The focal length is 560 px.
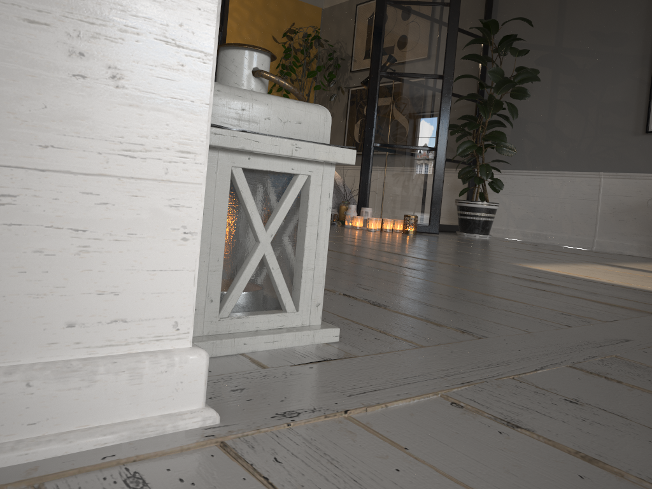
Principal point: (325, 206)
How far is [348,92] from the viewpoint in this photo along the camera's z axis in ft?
22.1

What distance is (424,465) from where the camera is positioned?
0.53 metres

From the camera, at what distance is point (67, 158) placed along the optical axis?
0.49 metres

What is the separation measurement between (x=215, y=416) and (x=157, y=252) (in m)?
0.18

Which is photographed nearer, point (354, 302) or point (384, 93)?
point (354, 302)

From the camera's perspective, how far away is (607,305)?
5.38ft

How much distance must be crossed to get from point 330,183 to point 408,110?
355cm

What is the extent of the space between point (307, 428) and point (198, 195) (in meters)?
0.27

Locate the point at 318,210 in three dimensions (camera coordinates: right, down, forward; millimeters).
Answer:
(-13, 7, 921)

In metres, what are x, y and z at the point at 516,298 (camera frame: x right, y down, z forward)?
(0.54, 0.26, 1.59)

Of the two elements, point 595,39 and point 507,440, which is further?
point 595,39

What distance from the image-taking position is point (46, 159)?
481 mm

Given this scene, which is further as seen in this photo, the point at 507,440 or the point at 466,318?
the point at 466,318

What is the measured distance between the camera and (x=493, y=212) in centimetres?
455

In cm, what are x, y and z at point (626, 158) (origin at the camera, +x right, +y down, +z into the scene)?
(223, -35, 418)

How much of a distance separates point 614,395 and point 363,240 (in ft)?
7.83

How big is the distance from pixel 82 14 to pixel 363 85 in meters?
4.71

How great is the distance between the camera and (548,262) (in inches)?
114

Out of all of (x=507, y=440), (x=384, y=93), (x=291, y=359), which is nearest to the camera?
(x=507, y=440)

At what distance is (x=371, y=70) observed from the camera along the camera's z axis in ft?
14.4

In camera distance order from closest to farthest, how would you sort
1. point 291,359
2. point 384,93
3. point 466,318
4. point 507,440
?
point 507,440
point 291,359
point 466,318
point 384,93

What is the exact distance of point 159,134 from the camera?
0.54m

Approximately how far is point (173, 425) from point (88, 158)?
0.26 meters
